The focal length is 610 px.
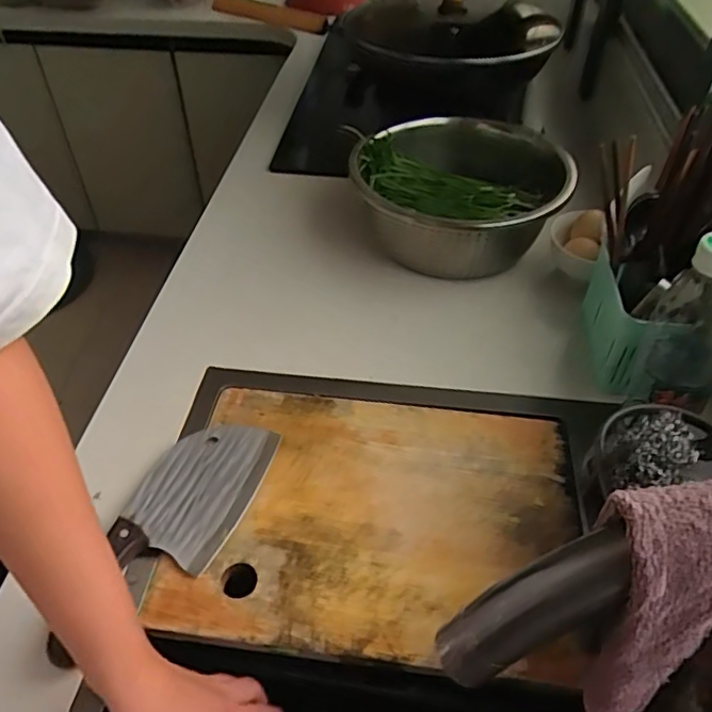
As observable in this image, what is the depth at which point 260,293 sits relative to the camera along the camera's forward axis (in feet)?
3.74

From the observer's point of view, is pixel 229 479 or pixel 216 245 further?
pixel 216 245

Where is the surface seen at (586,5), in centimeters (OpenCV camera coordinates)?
(43.9, -66.6, 115.6)

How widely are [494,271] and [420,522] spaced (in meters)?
0.34

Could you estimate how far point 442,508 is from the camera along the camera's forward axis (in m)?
0.54

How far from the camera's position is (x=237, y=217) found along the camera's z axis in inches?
43.58

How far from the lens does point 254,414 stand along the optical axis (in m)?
0.62

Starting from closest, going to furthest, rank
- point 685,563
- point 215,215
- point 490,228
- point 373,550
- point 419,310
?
point 685,563
point 373,550
point 490,228
point 419,310
point 215,215

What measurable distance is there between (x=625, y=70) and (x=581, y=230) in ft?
1.16

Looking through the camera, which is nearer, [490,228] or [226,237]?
[490,228]

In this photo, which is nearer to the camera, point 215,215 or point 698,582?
point 698,582

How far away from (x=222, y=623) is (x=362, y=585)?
0.11m

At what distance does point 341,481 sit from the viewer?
0.56 meters

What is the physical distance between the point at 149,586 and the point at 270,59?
1.46m

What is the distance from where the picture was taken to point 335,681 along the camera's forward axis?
1.606 ft

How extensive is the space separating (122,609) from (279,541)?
0.17 meters

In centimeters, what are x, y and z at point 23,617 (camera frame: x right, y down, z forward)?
(-23.9, 18.8, 43.7)

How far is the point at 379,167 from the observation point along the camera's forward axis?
2.753 feet

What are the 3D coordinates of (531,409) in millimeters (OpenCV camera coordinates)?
(180, 55, 623)

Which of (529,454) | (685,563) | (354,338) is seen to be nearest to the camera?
(685,563)

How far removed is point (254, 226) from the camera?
1089 mm

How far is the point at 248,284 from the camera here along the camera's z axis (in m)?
1.15

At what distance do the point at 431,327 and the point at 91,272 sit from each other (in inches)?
52.83
